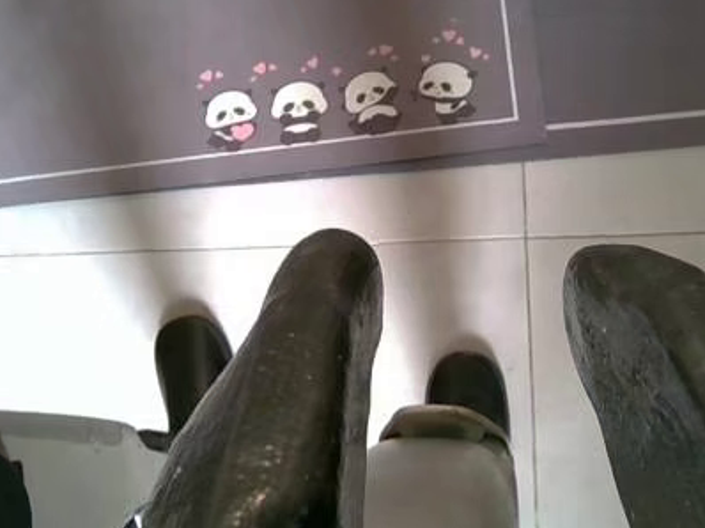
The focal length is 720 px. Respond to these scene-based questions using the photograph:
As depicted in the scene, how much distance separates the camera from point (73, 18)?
0.682 m

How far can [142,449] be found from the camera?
1.466 ft

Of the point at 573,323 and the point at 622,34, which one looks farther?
the point at 622,34

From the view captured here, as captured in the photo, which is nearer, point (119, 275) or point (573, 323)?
point (573, 323)

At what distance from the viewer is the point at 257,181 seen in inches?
25.68

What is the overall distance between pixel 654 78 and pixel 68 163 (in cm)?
54.2

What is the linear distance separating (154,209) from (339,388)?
2.100 feet

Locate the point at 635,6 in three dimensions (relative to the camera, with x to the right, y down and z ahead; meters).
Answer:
(0.239, -0.219, 0.584)

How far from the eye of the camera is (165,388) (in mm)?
645

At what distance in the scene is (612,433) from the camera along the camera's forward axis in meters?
0.086

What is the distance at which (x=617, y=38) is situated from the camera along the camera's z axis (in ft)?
1.929

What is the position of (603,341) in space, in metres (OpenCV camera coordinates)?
(0.030, 0.009, 0.086)

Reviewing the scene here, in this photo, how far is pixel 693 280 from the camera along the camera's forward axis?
7.5 centimetres

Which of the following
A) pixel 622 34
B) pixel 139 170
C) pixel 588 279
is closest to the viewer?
pixel 588 279

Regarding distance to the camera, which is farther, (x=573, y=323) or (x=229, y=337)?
(x=229, y=337)

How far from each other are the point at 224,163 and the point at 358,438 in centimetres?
60.9

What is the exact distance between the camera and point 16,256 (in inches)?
27.78

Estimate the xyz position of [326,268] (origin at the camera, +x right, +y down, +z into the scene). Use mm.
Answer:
(-3, 0, 81)

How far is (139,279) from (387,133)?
270 mm

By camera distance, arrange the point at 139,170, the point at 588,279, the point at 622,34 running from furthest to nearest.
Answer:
the point at 139,170, the point at 622,34, the point at 588,279

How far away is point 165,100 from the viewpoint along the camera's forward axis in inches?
26.21

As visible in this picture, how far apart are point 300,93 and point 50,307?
31.9 centimetres

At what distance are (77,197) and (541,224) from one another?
0.435 meters
